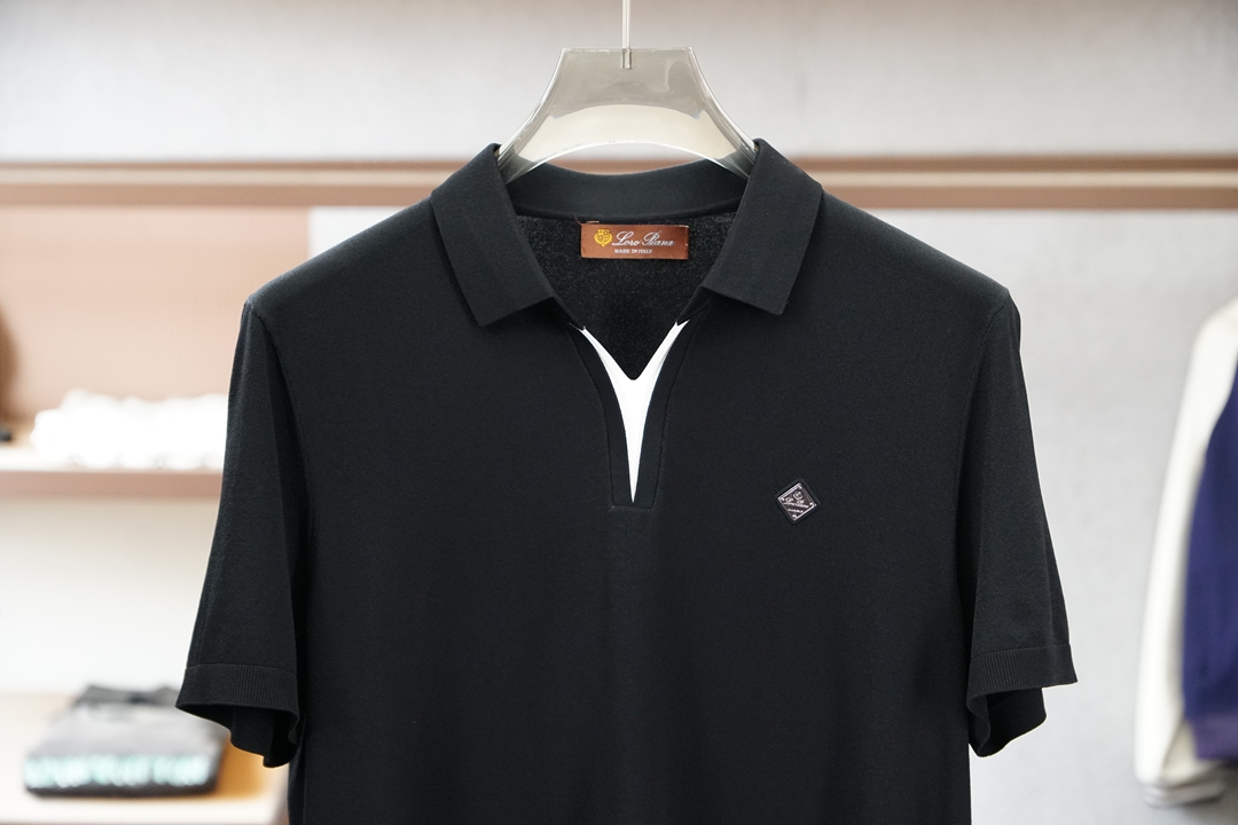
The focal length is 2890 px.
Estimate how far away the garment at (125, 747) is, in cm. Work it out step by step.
Endpoints: (29, 752), (222, 752)
True span ≈ 27.3 cm
Span in pixels = 222 − 29 = 193 px
Distance from the camera = focal length × true span / span in pixels = 2890 × 27.3 / 193 = 408.8 cm
